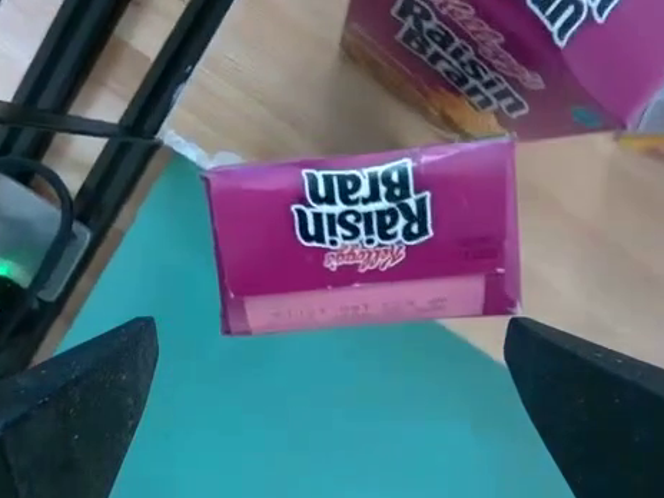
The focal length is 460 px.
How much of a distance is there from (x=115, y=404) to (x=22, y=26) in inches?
10.39

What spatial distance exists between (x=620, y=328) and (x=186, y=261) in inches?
9.32

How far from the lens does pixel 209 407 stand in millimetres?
289

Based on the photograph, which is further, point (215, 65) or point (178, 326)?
point (178, 326)

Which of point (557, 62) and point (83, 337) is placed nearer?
point (557, 62)

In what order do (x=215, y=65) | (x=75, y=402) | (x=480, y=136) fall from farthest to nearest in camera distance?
1. (x=215, y=65)
2. (x=480, y=136)
3. (x=75, y=402)

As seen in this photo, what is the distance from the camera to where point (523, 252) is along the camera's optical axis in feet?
0.781

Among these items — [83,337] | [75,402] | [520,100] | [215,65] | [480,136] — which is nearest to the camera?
[75,402]

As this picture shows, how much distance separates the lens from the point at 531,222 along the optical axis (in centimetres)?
23.5

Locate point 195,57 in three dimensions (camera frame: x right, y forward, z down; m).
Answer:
(-0.068, 0.225, -0.095)

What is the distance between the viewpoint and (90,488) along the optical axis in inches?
2.98

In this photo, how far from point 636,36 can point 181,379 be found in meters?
0.273

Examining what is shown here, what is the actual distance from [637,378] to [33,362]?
0.310 m

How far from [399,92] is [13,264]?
0.230 metres

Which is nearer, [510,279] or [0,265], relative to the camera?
[510,279]

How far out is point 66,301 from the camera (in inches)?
10.58

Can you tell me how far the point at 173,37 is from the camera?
0.775 feet

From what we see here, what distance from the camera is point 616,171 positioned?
232mm

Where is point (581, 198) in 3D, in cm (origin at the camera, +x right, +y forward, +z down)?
(12.0, 23.4, -2.4)

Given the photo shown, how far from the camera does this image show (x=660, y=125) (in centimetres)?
20.0

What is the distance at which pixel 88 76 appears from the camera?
0.254 m

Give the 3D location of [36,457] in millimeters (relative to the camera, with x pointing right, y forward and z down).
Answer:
(-42, 61, 29)

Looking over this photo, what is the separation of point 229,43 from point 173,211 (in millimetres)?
100
